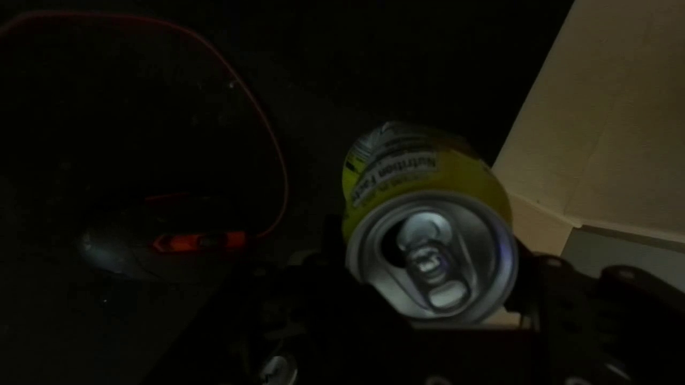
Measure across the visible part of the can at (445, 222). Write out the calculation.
Real span ≈ 5.5 cm
Edge pixels: (343, 222), (510, 222)
Span in pixels = 510 − 343 = 167 px
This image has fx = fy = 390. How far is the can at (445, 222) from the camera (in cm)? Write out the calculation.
Distance from the camera = focal length × real span ÷ span in pixels = 390 × 5.5 ÷ 167 = 12.8 cm
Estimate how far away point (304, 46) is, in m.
0.289
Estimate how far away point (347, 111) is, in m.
0.301
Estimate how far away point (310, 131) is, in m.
0.299
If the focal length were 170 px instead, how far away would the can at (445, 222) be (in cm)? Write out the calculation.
Distance from the camera = focal length × real span ÷ span in pixels = 170 × 5.5 ÷ 167 = 5.6 cm
